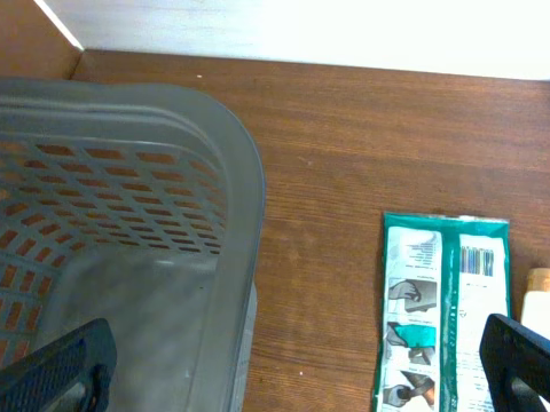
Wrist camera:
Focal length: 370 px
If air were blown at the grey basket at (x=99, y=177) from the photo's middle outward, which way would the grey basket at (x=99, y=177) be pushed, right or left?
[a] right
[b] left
[b]

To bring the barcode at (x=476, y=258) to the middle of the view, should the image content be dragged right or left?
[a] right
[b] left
[b]

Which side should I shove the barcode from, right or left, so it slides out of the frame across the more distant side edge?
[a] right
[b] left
[a]

